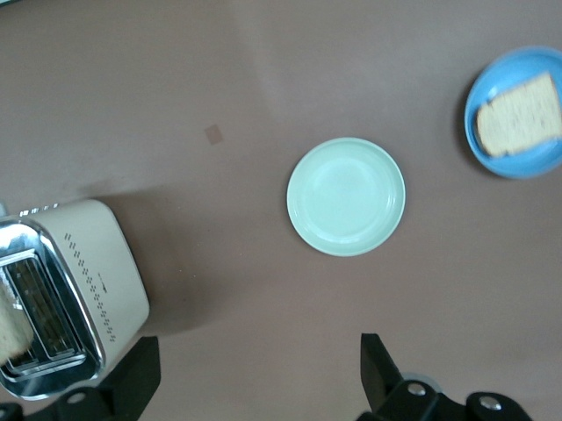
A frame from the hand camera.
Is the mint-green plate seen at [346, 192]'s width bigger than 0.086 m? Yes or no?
Yes
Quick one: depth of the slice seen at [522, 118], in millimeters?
Around 546 mm
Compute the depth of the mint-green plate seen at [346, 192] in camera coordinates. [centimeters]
Around 58.5 cm
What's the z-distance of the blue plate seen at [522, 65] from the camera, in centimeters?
Around 54.4 cm
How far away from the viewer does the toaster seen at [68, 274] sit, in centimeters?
Around 43.6 cm
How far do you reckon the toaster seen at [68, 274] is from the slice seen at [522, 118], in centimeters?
Around 71.2 cm
